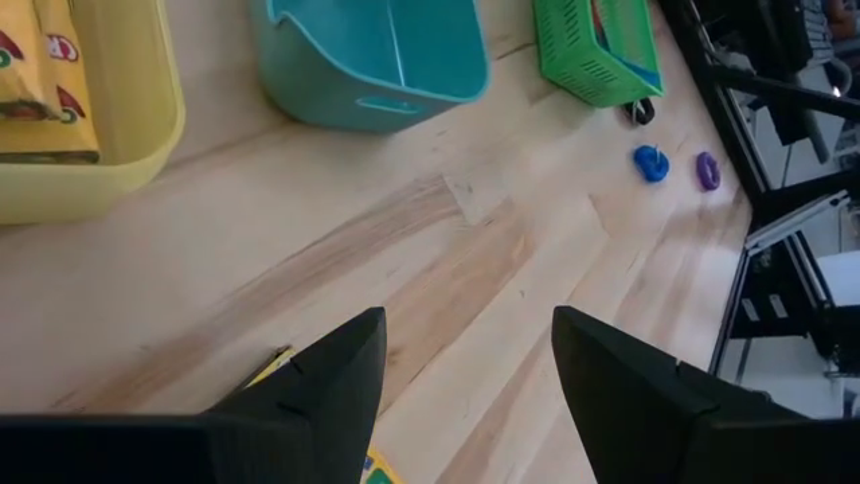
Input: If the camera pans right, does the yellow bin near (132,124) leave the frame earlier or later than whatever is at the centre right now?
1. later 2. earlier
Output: 2.
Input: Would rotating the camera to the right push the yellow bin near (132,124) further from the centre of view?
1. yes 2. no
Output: 1.
